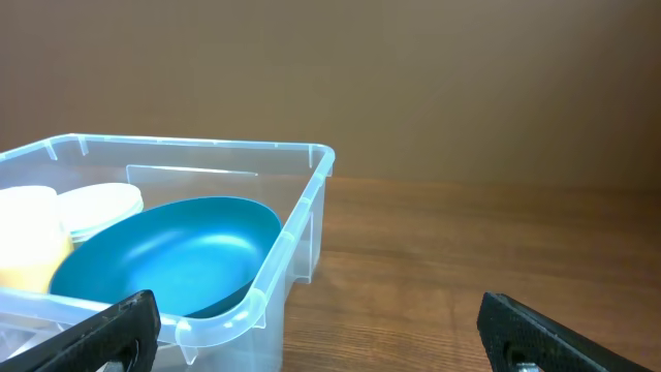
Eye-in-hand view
In which lateral direction, left or right, does the blue bowl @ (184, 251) sit relative to the gripper? Left, no doubt.
How far is the container @ (274, 174) displaced sideways from the gripper fingers? Probably 6.7 cm to the left.
How much farther forward along the tool axis is the blue bowl than the fingertips? 24.2 cm forward.
